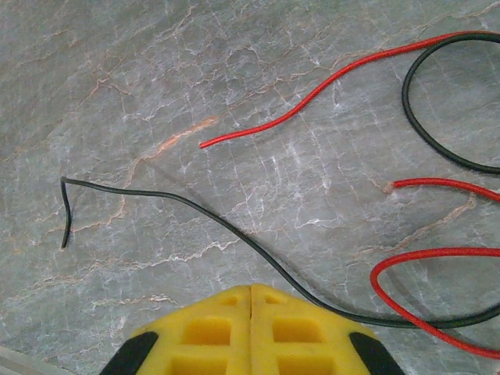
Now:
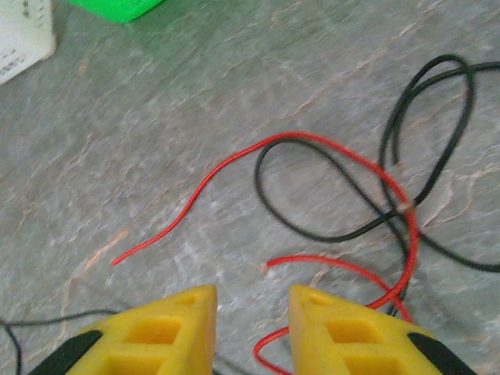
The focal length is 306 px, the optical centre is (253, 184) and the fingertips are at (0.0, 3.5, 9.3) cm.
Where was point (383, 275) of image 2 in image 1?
out of view
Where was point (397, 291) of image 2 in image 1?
out of view
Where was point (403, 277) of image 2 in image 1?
out of view
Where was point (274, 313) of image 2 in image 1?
[387, 240]
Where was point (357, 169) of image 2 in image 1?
out of view
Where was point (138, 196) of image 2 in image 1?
[240, 82]
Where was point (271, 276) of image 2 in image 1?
[394, 199]
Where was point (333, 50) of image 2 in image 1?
out of view
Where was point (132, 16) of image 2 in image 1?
out of view
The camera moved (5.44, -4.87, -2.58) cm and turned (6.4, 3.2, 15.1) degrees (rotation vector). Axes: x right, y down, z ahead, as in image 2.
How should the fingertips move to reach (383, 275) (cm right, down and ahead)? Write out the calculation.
In image 1: out of view, so can't triangulate
Estimated depth ≈ 15.9 cm
Right of the camera = (x - centre x) · depth / focal length = (383 - 253) · 15.9 / 306 = 6.8 cm
Down from the camera = (y - centre y) · depth / focal length = (275 - 184) · 15.9 / 306 = 4.7 cm
From the fingertips = (right, down, depth) - fingertips = (6.8, 4.7, 15.9) - (0.0, 3.5, 9.3) = (6.8, 1.2, 6.6) cm
Between the fingers? no
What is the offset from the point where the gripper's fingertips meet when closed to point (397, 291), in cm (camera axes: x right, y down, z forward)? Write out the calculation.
In image 1: out of view, so can't triangulate
Estimated depth ≈ 14.8 cm
Right of the camera = (x - centre x) · depth / focal length = (397 - 253) · 14.8 / 306 = 7.0 cm
Down from the camera = (y - centre y) · depth / focal length = (291 - 184) · 14.8 / 306 = 5.2 cm
From the fingertips = (right, down, depth) - fingertips = (7.0, 5.2, 14.8) - (0.0, 3.5, 9.3) = (7.0, 1.7, 5.5) cm
Between the fingers? no
